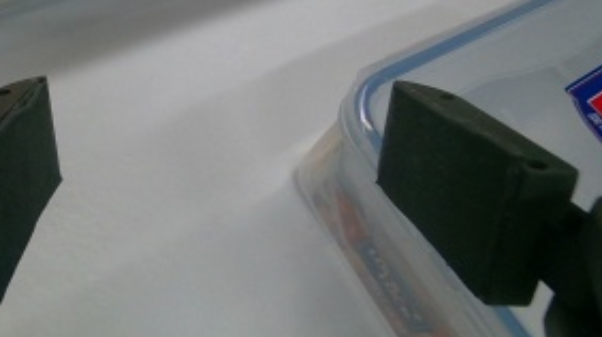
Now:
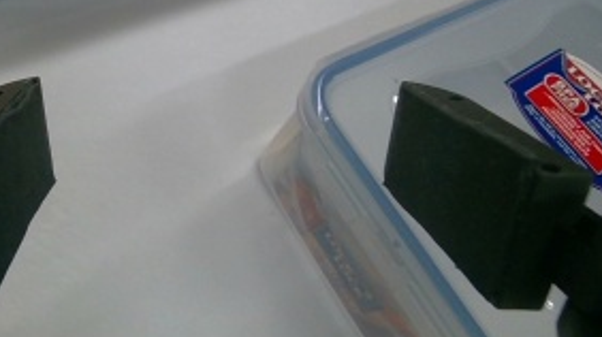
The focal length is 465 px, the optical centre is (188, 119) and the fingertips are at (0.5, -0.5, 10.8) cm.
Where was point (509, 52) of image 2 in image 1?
[568, 56]
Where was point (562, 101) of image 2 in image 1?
out of view
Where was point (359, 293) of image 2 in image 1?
[406, 313]
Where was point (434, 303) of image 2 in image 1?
[494, 331]
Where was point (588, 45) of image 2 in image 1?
out of view
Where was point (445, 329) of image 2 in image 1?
out of view
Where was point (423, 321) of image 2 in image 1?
out of view
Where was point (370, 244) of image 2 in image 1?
[421, 265]
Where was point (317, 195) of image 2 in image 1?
[360, 210]
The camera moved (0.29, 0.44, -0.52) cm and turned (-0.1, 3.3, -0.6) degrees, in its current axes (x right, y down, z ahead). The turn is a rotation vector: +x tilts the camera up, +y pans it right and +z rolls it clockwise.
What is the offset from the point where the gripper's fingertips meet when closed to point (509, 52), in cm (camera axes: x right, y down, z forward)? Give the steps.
In image 1: (568, 56)
Lens distortion: small
Corrected for the turn = (568, 56) rotated by (0.1, -3.3, 0.6) degrees = (526, 62)
Disparity in x = 526 − 509 = 17 px
Pixels from centre = 526 − 188 = 338 px
Depth = (focal length × move right − pixels from centre × move ahead) / disparity = (465 × 0.29 − 338 × (-0.52)) / 17 = (134.85 − (-175.76)) / 17 = 310.61 / 17 = 18.3 cm
Right of the camera ≈ 12.8 cm
Down from the camera ≈ -2.7 cm
Offset = (right, down, depth) − fingertips = (12.8, -2.7, 18.3) − (0.5, -0.5, 10.8) = (12.3, -2.2, 7.5) cm
Between the fingers? no
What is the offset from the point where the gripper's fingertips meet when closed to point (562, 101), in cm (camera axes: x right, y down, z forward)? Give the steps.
In image 1: out of view, so can't triangulate
Depth by eye ≈ 17.2 cm
Right of the camera ≈ 14.0 cm
Down from the camera ≈ -0.7 cm
Offset = (right, down, depth) − fingertips = (14.0, -0.7, 17.2) − (0.5, -0.5, 10.8) = (13.5, -0.2, 6.4) cm
Between the fingers? no
